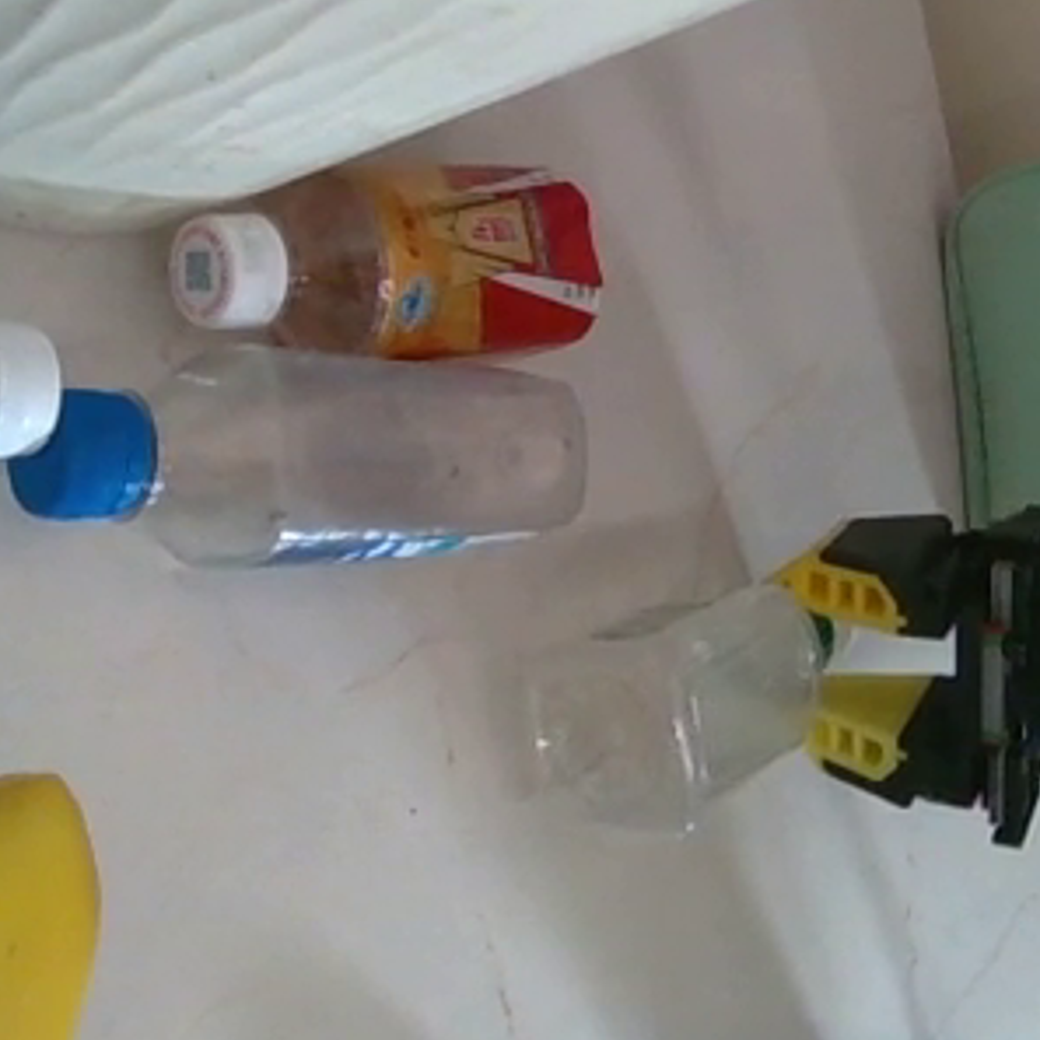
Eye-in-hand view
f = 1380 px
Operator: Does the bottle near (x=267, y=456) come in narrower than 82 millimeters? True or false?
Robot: true
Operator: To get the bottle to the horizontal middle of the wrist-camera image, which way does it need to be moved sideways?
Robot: right
